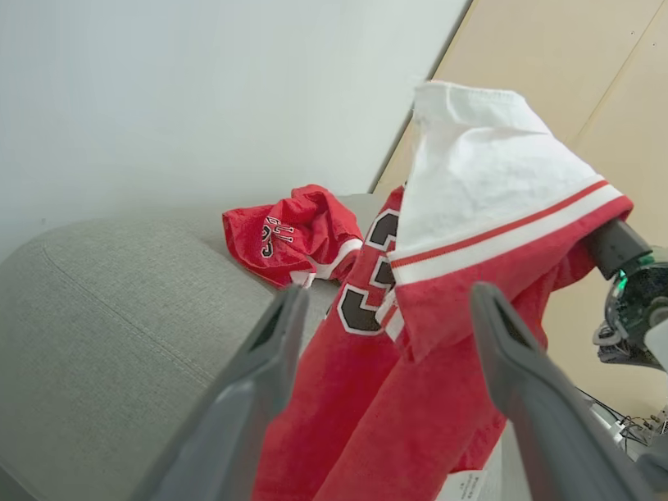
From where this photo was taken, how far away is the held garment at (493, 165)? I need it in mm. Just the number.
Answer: 194
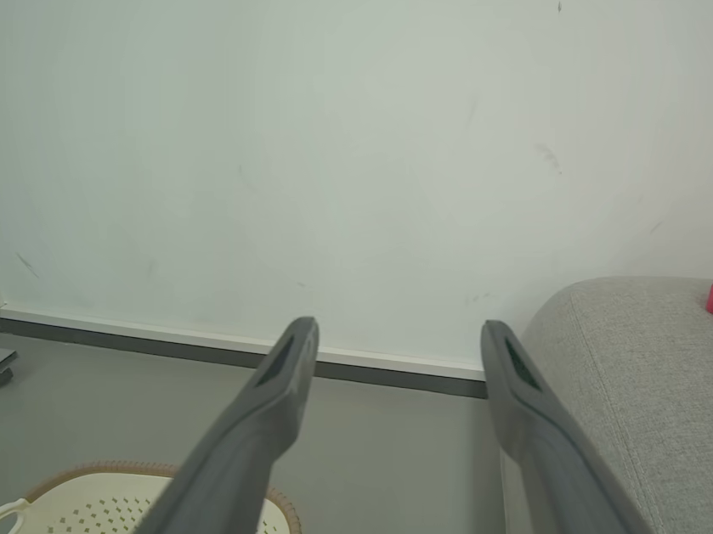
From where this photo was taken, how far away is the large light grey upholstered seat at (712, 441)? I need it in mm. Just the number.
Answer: 224
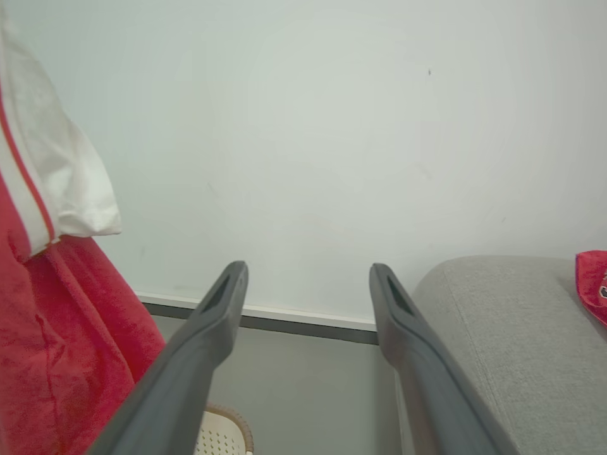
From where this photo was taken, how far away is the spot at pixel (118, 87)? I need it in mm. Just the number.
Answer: 620
